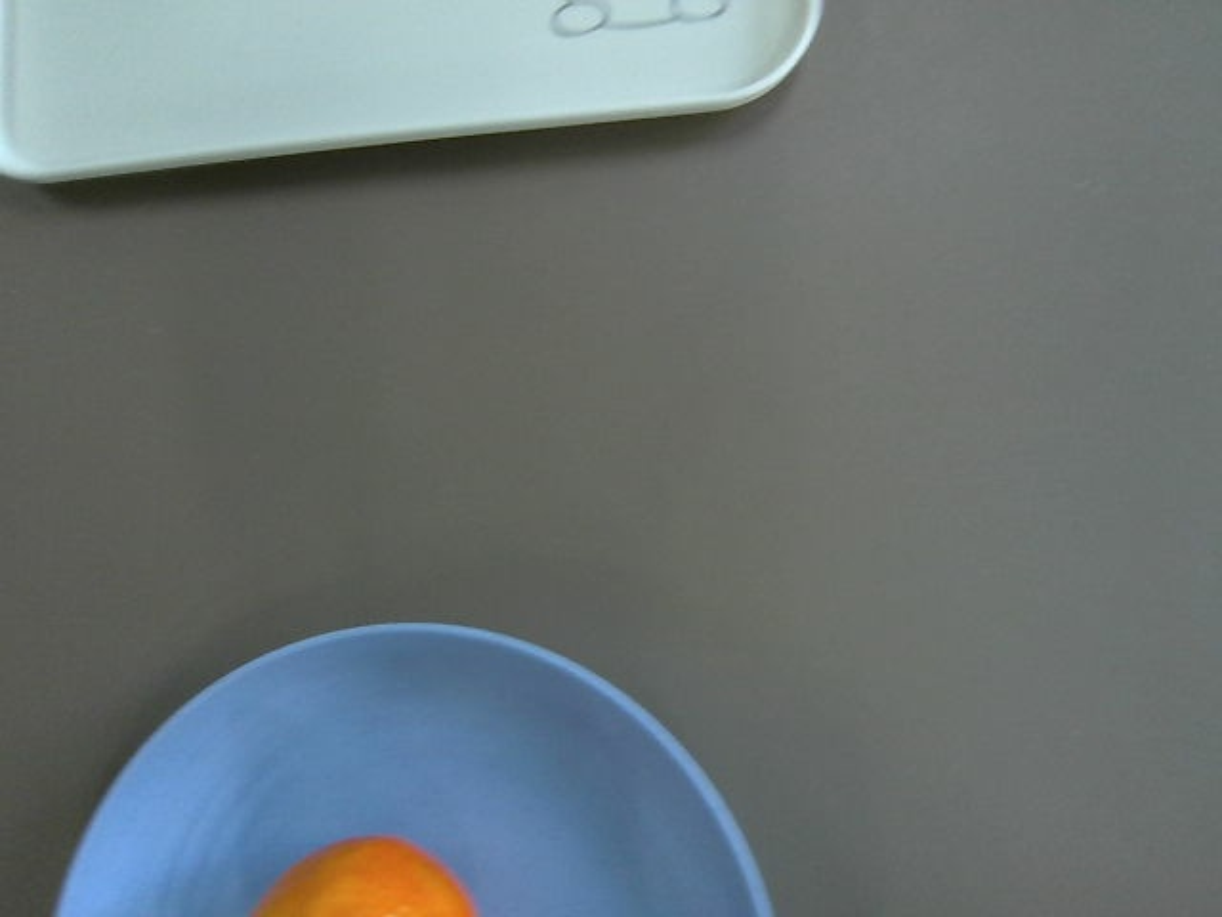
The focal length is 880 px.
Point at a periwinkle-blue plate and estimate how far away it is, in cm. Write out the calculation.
Location: (468, 744)
Opposite edges: (123, 770), (699, 770)
Size in pixels = 699 − 123 = 576 px
True size ≈ 17.8 cm
Depth = focal length × true size / size in pixels = 880 × 17.8 / 576 = 27.2 cm
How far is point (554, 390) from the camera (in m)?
0.300
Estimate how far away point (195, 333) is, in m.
0.314
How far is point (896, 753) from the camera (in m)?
0.280
